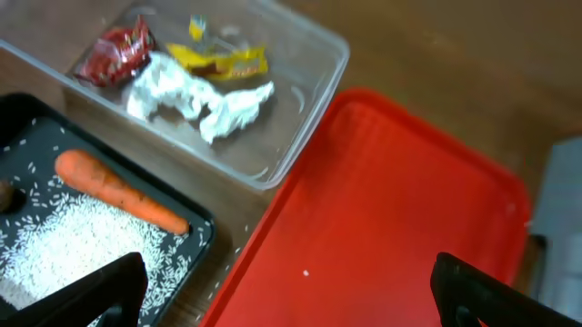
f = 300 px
the carrot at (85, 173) sideways correction - left by 210 mm
the black tray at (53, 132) lateral side vs the fingertips - left
approach-axis distance from fingertips to the carrot - 194 mm
lens-to-black tray distance - 339 mm
